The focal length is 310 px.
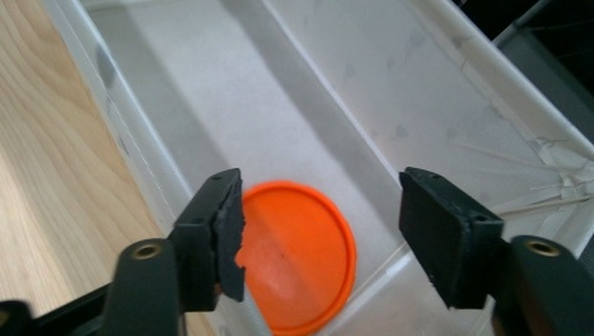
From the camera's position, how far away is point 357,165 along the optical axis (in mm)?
389

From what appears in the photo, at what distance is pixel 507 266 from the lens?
0.065m

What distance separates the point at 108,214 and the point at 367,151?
0.302 meters

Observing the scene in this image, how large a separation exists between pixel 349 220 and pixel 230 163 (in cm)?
15.2

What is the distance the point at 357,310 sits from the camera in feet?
1.036

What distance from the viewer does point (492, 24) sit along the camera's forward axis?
1.343 m

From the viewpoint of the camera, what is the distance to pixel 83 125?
31.2cm

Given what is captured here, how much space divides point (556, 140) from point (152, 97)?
396 millimetres

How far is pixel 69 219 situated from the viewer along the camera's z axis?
0.275 meters

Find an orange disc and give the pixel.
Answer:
(299, 255)

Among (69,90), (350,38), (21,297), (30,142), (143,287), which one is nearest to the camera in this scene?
(143,287)

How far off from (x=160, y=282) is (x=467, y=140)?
1.062ft

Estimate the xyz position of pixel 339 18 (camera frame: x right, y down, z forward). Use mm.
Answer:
(54, -186, 379)

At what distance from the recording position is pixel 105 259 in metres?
0.270

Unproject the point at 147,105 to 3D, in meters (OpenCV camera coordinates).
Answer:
(-0.168, -0.070, 0.342)

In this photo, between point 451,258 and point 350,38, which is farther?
point 350,38

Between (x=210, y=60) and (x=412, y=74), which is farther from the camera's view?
(x=210, y=60)

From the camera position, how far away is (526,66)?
1319 mm
